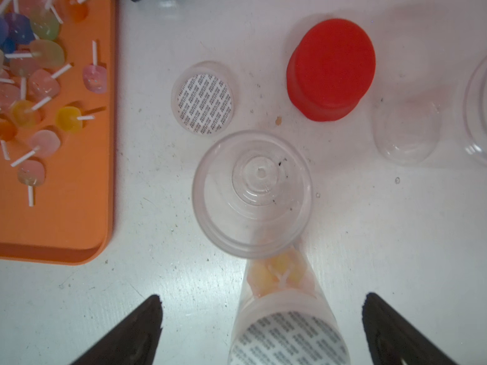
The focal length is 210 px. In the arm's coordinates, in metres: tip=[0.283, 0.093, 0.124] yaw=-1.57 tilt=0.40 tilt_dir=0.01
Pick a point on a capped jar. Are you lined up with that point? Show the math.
Capped jar: at (288, 340)
Where the gripper would land: (266, 306)
Gap right in the picture ≈ 0.009 m
Gap up in the picture ≈ -0.011 m
Picture right, in the arm's axes = (cos(yaw), sin(yaw)) = (cos(-1.57), sin(-1.57)) = (0.001, -1.000)
Picture up, in the arm's axes = (-sin(yaw), cos(yaw)) = (1.000, 0.001)
Move = gap right × picture right + gap up × picture up = 0.009 × (0.001, -1.000) + (-0.011) × (1.000, 0.001) = (-0.011, -0.009) m
New position = tip + move = (0.283, 0.093) + (-0.011, -0.009) = (0.272, 0.084) m
Distance to move = √((-0.011)² + (-0.009)²) = 0.014 m
Lined up (within 0.02 m)? 0.014 < 0.02, so yes
